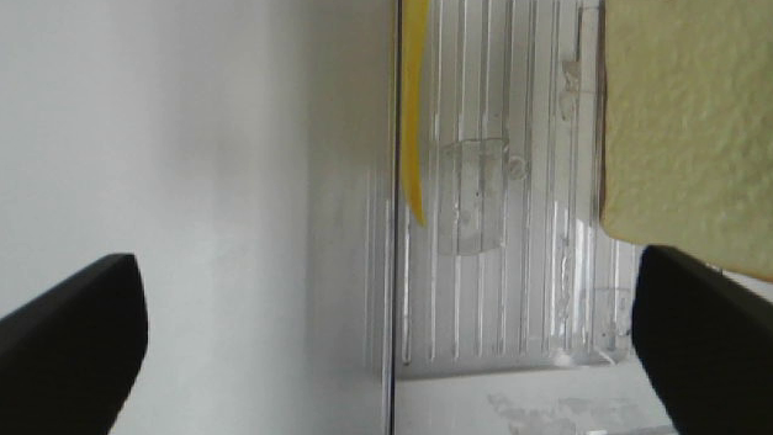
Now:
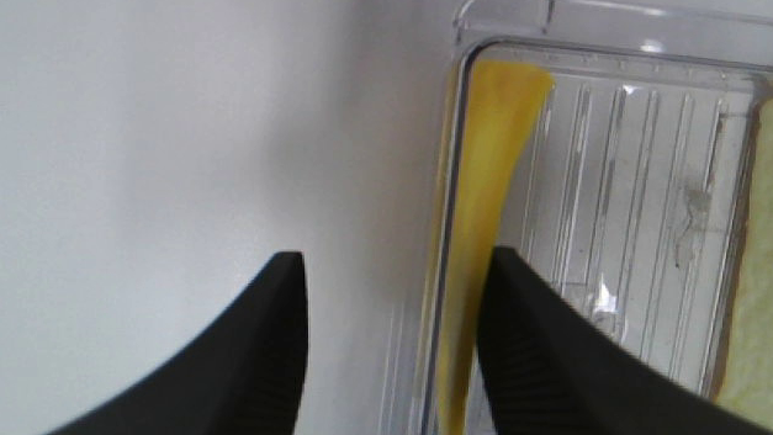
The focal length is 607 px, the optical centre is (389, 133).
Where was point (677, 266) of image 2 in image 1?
[564, 119]
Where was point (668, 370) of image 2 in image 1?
[568, 196]
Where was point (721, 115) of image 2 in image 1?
[580, 8]
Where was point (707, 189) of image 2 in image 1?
[576, 61]
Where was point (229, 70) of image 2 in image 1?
[233, 1]
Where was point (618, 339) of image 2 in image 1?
[529, 178]
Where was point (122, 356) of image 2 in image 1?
[173, 218]
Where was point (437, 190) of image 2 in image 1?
[389, 78]
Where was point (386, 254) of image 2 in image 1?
[358, 127]
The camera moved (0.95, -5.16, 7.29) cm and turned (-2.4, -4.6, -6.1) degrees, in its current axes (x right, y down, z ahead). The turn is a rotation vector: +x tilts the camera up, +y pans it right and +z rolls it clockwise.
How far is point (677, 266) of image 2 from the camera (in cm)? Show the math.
In image 1: (564, 119)
Lens distortion: small
Corrected for the turn = (564, 119) rotated by (2.4, 4.6, 6.1) degrees = (620, 115)
Disparity in y = 115 - 266 = -151 px
Pixels from centre = 115 - 133 = -18 px
Depth = (focal length * move down - pixels from centre * move ahead) / disparity = (607 * (-5.16) - (-18) * 7.29) / (-151) = (-3132.12 - (-131.22)) / (-151) = -3000.9 / (-151) = 19.9 cm
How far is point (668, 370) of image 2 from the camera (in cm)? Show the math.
In image 1: (568, 196)
Lens distortion: small
Corrected for the turn = (568, 196) rotated by (2.4, 4.6, 6.1) degrees = (615, 193)
Disparity in y = 193 - 370 = -177 px
Pixels from centre = 193 - 133 = 60 px
Depth = (focal length * move down - pixels from centre * move ahead) / disparity = (607 * (-5.16) - 60 * 7.29) / (-177) = (-3132.12 - 437.4) / (-177) = -3569.52 / (-177) = 20.2 cm
